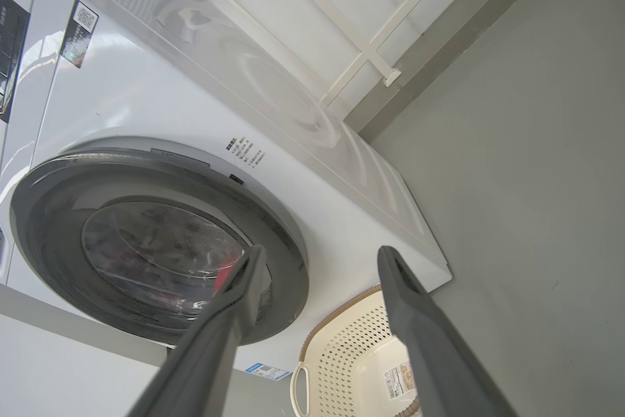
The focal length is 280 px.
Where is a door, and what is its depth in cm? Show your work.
Location: (58, 191)
Edges: (11, 201), (308, 290)
Span in the image = sqrt((308 - 11)^2 + (290 - 201)^2) = 310 px
Real span ≈ 44.7 cm
Distance from the camera = focal length * real span / span in the image = 280 * 44.7 / 310 = 40.4 cm
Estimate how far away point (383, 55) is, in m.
1.23
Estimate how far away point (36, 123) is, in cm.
36.0
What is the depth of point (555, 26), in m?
0.69
